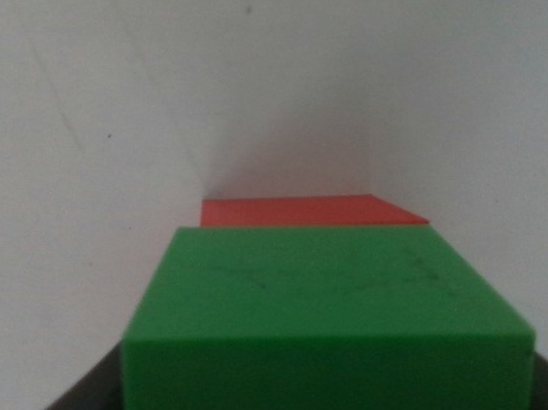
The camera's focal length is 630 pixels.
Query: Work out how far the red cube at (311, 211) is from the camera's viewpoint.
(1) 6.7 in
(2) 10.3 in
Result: (1) 6.7 in
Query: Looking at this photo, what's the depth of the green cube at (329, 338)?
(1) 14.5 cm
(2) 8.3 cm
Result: (2) 8.3 cm
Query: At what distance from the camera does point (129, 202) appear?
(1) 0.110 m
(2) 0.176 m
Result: (2) 0.176 m
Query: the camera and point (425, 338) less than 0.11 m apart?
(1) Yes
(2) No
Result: (1) Yes
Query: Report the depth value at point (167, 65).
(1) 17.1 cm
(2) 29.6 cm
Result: (1) 17.1 cm
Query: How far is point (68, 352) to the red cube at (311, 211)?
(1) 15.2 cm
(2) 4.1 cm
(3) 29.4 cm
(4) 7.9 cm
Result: (4) 7.9 cm
